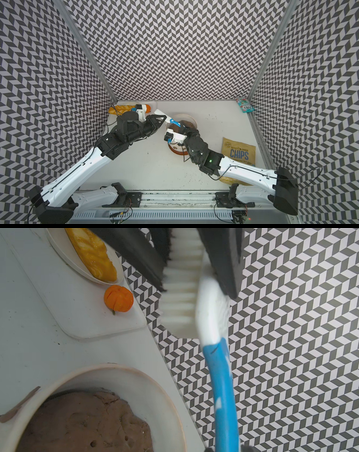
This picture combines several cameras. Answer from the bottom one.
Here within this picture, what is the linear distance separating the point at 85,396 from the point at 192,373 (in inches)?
15.82

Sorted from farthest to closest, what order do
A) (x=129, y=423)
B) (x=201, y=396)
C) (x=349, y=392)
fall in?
(x=201, y=396) → (x=349, y=392) → (x=129, y=423)

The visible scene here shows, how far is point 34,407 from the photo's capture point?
0.179 metres

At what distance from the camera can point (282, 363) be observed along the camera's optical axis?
0.486 metres

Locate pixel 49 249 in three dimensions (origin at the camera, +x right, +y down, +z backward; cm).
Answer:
(-28.4, -19.0, -48.8)

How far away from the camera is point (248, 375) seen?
1.765ft

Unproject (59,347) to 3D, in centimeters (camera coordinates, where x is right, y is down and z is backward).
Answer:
(-21.5, 1.5, -38.7)

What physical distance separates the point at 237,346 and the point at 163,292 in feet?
1.611

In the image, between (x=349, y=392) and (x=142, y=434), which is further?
(x=349, y=392)

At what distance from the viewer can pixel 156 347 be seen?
0.667m

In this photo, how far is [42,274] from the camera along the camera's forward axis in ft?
1.441

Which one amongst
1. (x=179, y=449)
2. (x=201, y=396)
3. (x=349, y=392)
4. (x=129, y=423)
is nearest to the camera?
(x=179, y=449)

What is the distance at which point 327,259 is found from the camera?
1.366ft

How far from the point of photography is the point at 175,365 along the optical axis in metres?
0.650

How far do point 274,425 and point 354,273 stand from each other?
0.453 meters

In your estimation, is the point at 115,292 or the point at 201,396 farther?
the point at 201,396

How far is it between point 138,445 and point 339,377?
51.7 centimetres

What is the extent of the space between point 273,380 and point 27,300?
1.931 ft

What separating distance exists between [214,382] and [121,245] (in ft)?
0.206

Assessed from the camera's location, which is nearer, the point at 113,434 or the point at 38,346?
the point at 113,434

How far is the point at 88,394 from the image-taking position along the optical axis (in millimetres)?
266

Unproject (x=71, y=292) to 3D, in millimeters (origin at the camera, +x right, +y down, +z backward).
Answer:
(-233, -97, -469)

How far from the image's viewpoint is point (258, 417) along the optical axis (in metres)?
0.530
